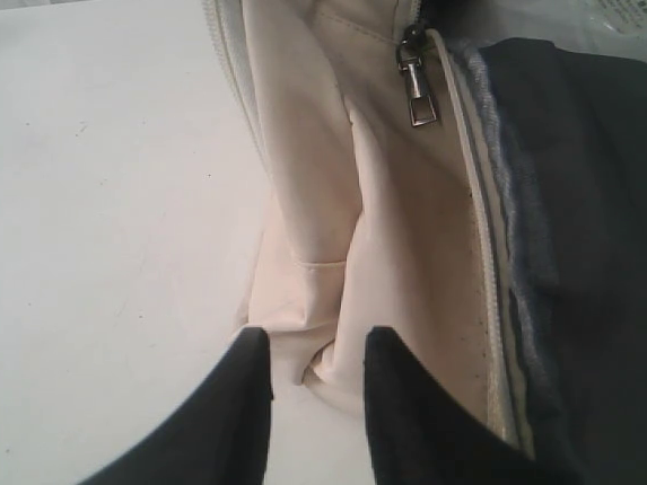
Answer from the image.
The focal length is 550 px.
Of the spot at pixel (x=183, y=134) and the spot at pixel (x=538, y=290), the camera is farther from the spot at pixel (x=183, y=134).
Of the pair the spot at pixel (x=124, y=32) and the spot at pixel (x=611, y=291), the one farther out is the spot at pixel (x=124, y=32).
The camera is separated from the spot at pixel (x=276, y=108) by 17.5 centimetres.
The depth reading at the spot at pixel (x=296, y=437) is 24.3 centimetres.
